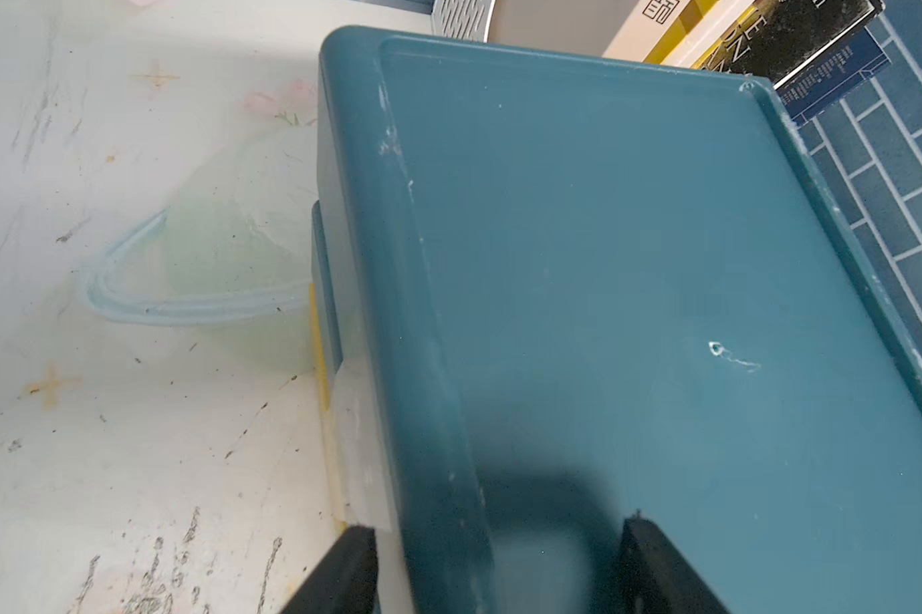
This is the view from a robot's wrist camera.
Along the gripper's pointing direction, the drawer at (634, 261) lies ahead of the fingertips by 5.3cm.
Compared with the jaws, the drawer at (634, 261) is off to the right.
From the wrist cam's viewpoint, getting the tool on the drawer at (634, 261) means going up.
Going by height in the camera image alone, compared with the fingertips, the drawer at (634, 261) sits higher.
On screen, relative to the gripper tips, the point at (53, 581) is lower.
